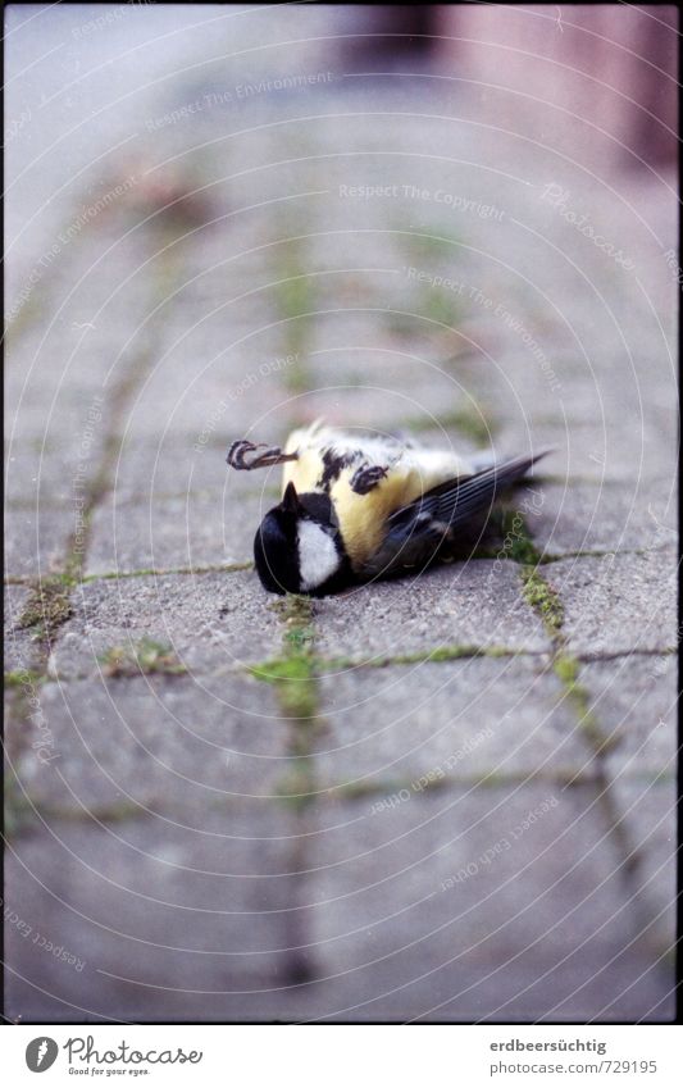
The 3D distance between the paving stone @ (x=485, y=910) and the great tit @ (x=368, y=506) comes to 6 in.
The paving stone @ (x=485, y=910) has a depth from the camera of 15 in.
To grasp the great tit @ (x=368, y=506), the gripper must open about 2 in.
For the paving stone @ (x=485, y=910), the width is 4 in.
